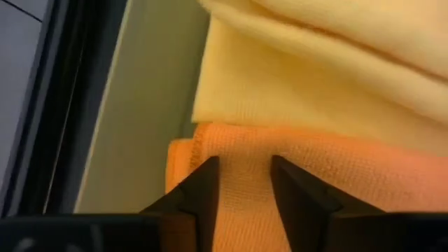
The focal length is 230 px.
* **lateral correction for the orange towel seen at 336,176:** Right
